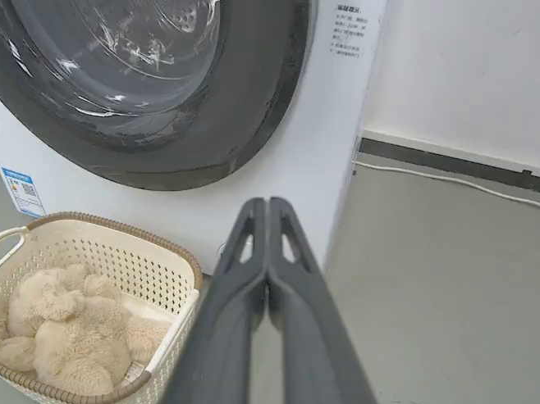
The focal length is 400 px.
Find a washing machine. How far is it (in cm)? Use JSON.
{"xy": [162, 19], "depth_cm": 48.9}
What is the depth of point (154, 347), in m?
0.56
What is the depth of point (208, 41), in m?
0.48
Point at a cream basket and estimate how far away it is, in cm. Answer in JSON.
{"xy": [71, 238], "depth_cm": 64.8}
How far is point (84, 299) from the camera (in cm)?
53.7
